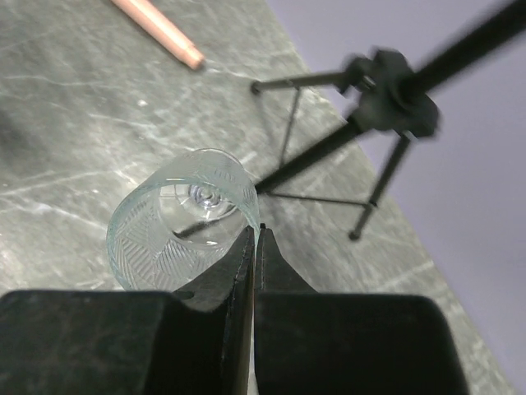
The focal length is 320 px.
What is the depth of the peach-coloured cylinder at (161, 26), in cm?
44.5
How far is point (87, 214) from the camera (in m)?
0.394
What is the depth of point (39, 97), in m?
0.403
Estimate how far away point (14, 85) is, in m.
0.396
